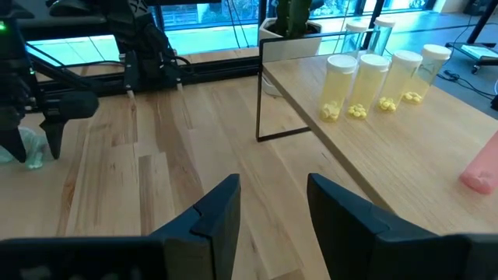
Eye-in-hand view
Right or left: which way to slide the gripper toward the pink bottle?
(A) left
(B) right
Answer:
B
Give the along-axis distance from the fingertip plane to the pink bottle.
(A) 5.5 inches
(B) 3.0 inches
Answer:
B
